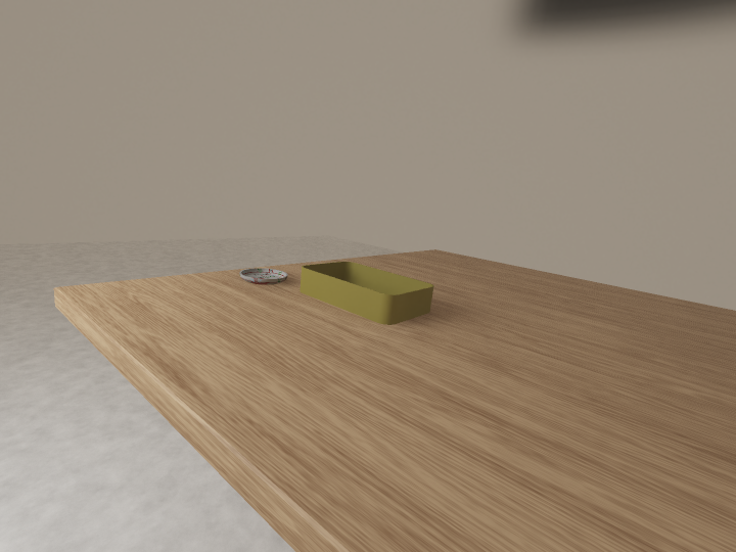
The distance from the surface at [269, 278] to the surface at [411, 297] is 279 mm.
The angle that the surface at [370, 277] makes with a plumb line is 0 deg.
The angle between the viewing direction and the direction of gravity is 77 deg.
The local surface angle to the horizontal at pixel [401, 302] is 90 deg.
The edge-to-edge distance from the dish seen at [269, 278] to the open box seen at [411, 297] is 41 mm.
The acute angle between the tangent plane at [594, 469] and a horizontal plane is 0 deg.
